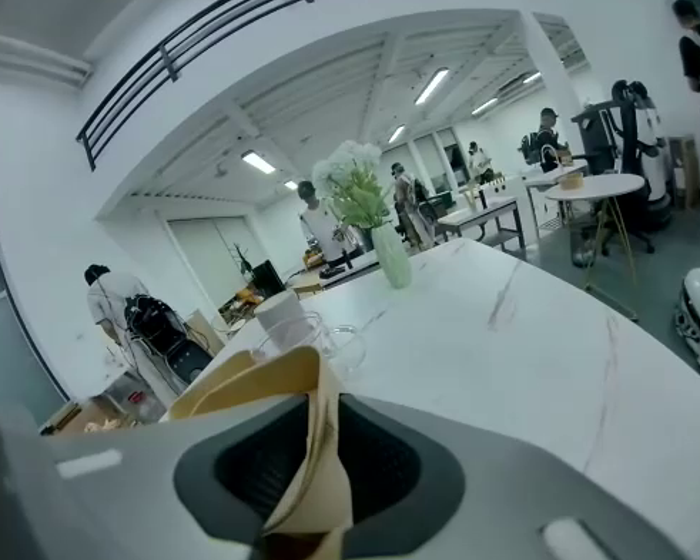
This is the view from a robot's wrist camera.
Tell me how far into the scene the spot at [264, 131] sits, measured from the camera. In m, please.
=> 2.66
Tell me the distance from the viewpoint to the spot at [439, 364]. In m, please.
=> 0.21
Which is the more faraway one, the spot at [136, 227] or the spot at [442, 352]?
=> spot at [136, 227]
How far back from the lens is the spot at [270, 244]? In m, please.
=> 5.53
Depth to the spot at [275, 118], please. In m, please.
=> 2.56
In the actual world, the spot at [442, 352] is how far from the spot at [264, 131]? In m, please.
=> 3.58
Tell me the distance between the spot at [275, 118] and the spot at [136, 227]. In m, please.
=> 2.48
Give the depth of the spot at [220, 368] relative to the camera. In m, please.
=> 0.32
